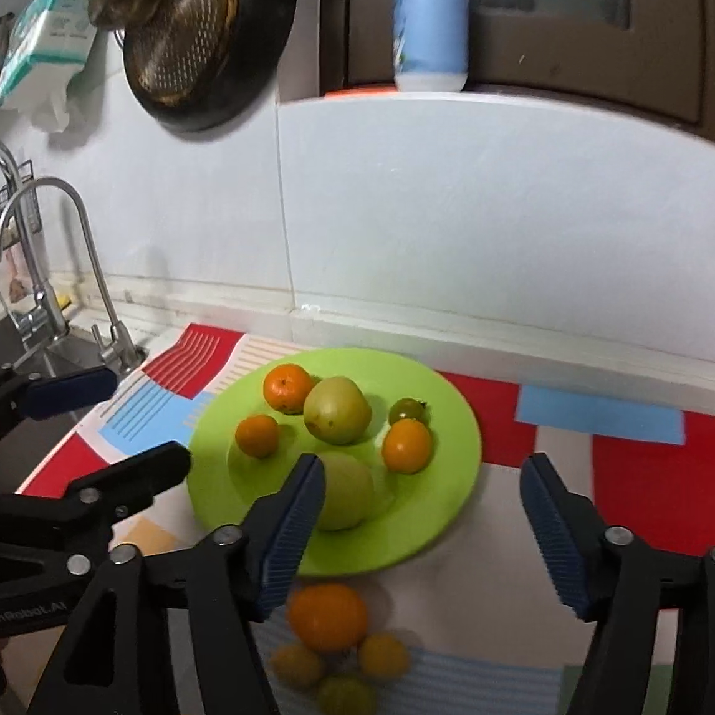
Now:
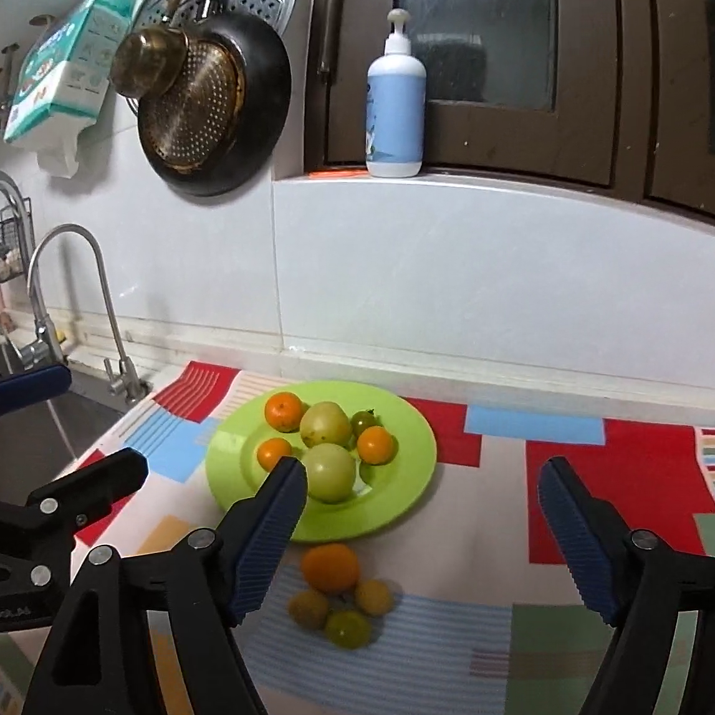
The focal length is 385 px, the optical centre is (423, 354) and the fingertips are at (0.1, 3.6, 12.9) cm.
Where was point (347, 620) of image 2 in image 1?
[345, 695]
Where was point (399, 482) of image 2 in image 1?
[434, 492]
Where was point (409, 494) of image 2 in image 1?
[446, 509]
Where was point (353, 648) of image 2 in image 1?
out of view
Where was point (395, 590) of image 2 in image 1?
[413, 644]
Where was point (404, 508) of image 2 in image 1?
[439, 528]
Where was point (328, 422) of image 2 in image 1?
[338, 402]
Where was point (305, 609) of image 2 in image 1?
[290, 674]
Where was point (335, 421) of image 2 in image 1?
[346, 402]
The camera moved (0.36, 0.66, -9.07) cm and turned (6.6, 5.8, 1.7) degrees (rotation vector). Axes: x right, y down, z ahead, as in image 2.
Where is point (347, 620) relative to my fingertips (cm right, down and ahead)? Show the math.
In image 1: (345, 695)
Lens distortion: too large to triangulate
Depth ≈ 19.1 cm
Right of the camera ≈ -4.6 cm
Down from the camera ≈ 16.3 cm
From the fingertips = (right, down, depth) - fingertips = (-4.6, 16.3, 19.1) - (0.1, 3.6, 12.9) = (-4.7, 12.7, 6.2) cm
Between the fingers? no
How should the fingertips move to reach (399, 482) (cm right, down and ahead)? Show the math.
In image 1: (434, 492)
Lens distortion: small
With the camera's turn undone = (434, 492) rotated by (-6.6, -5.8, -1.7) degrees = (400, 545)
Shift in y = 545 - 482 = 63 px
Pixels from centre = 545 - 354 = 191 px
Depth = (focal length · move down - pixels from centre · move ahead) / shift = (385 · 0.66 - 191 · (-9.07)) / 63 = (254.1 - (-1732.37)) / 63 = 1986.47 / 63 = 31.5 cm
Right of the camera ≈ -2.0 cm
Down from the camera ≈ 10.9 cm
From the fingertips = (right, down, depth) - fingertips = (-2.0, 10.9, 31.5) - (0.1, 3.6, 12.9) = (-2.1, 7.3, 18.6) cm
Between the fingers? no
